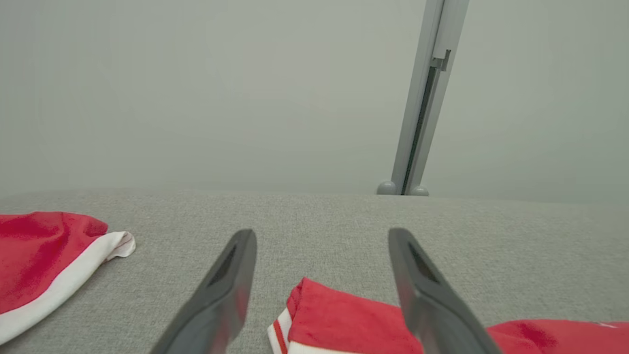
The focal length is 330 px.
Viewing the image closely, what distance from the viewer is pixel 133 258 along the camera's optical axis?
0.256 meters

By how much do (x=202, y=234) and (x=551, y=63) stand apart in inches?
26.27

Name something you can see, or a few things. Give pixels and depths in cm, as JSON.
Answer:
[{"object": "grey post", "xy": [422, 111], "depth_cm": 66.5}]

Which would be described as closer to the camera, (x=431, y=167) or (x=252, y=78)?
(x=252, y=78)

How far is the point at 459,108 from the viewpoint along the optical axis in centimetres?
64.0

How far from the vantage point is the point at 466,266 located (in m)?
0.260

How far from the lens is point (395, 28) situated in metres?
0.597

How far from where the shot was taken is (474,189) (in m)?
0.713

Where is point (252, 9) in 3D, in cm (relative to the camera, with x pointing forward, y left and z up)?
(58.2, 10.2, 27.5)

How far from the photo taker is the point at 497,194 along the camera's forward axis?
0.715 metres

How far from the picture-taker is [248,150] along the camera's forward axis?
0.685 metres

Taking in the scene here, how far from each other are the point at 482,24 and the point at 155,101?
0.596m

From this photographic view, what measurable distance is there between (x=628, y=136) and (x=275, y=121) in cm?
73.1

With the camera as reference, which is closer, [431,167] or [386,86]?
[386,86]

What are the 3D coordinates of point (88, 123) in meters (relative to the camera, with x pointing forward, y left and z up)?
(0.657, 0.429, 0.101)

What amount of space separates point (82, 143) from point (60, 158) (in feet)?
0.212

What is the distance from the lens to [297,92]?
63.9cm

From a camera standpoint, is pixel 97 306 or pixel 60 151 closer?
pixel 97 306
